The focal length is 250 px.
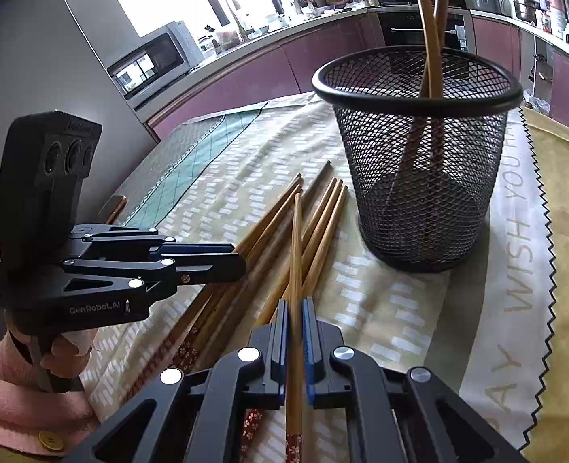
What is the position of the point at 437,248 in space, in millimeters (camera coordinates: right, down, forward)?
(76, 8, 107)

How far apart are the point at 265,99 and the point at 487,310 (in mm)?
1078

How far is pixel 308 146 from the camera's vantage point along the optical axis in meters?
0.240

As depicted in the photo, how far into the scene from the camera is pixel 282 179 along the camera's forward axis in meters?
0.222

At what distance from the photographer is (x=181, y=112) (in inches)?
27.11

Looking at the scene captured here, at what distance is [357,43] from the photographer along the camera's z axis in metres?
1.523

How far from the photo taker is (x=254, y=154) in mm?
265

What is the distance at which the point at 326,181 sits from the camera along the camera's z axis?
0.197 m

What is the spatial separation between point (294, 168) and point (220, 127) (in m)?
0.224

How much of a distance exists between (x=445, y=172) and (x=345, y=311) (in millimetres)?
87

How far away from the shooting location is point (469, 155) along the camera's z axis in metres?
0.067

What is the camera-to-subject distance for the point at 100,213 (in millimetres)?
369

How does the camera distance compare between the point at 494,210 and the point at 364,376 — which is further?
the point at 494,210

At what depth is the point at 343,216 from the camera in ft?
0.551

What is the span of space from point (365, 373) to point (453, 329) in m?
0.066

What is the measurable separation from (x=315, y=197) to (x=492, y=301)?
0.472 feet

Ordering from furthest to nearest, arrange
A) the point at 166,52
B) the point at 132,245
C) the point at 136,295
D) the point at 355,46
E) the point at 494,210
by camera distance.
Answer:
the point at 355,46
the point at 166,52
the point at 132,245
the point at 494,210
the point at 136,295

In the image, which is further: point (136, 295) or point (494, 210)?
point (494, 210)

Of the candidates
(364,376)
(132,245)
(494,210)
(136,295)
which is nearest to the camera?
(364,376)

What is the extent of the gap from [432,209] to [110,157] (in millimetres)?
662

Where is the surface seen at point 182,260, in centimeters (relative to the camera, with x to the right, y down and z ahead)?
(-6.2, 1.7, 14.2)

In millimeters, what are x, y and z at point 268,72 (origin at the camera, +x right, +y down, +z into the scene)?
(-74, -702, 932)

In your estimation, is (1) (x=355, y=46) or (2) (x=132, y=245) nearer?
(2) (x=132, y=245)
